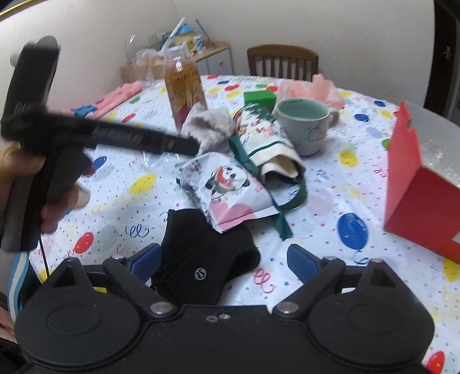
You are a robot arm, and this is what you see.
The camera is 218 millimetres above the work surface.
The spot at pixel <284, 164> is 35 millimetres above the work surface.
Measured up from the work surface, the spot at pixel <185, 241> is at 23 millimetres.
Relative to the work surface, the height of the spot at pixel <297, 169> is 23 millimetres.
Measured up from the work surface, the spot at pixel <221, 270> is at 30 millimetres.
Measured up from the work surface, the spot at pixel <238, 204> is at 41 millimetres.
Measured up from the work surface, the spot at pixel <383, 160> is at 0 millimetres.
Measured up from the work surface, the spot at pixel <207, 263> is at 24 millimetres.
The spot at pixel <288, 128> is 54 millimetres above the work surface.
